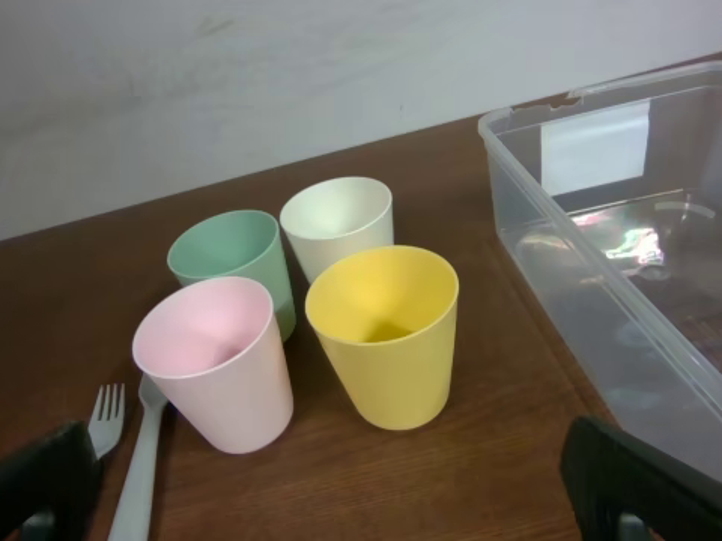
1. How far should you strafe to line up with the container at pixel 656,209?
right: 0.254 m
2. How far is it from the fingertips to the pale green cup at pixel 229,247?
0.287 m
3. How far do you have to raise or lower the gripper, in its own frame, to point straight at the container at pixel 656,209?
down: 0.053 m
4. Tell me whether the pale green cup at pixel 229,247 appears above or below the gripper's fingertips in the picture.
above
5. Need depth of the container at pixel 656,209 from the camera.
0.385 m
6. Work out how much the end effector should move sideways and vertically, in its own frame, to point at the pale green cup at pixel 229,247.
left: 0.080 m, down: 0.072 m
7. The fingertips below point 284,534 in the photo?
no
